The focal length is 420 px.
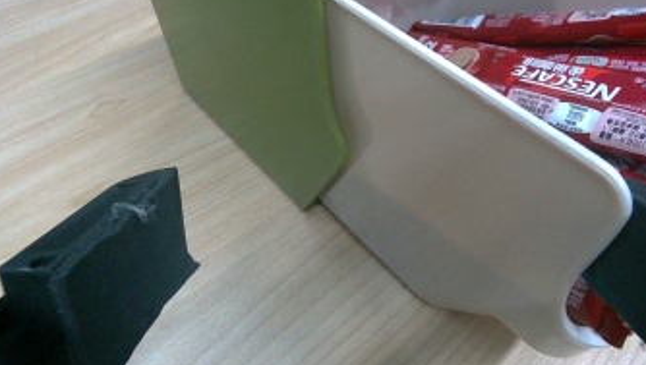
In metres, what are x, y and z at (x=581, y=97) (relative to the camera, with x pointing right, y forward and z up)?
(0.088, 0.137, 0.029)

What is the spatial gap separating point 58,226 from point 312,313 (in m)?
0.120

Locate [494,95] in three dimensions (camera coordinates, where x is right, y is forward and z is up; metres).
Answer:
(0.031, 0.075, 0.016)

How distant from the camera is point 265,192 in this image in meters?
0.211

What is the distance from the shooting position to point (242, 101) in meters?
0.184

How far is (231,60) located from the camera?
0.169 meters

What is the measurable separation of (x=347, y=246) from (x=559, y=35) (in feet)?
0.411

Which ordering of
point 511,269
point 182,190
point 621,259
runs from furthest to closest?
1. point 182,190
2. point 511,269
3. point 621,259

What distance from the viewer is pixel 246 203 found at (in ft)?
0.680

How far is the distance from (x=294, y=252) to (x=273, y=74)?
0.272ft

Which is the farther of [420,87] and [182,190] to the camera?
[182,190]

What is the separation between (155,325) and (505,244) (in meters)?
0.142

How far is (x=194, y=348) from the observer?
0.167 m

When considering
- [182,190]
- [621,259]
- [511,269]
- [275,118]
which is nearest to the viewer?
[621,259]

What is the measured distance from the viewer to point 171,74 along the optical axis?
0.269 meters

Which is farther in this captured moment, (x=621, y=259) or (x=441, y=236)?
(x=441, y=236)

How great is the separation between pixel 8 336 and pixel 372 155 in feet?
0.318

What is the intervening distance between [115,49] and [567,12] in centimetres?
27.0

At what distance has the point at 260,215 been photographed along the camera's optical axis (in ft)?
0.667

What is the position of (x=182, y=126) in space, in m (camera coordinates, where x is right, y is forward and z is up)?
(-0.079, 0.241, 0.032)

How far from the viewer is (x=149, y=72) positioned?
0.271 m

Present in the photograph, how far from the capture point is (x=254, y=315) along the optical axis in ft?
0.571

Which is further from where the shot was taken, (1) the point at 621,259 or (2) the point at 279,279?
(2) the point at 279,279
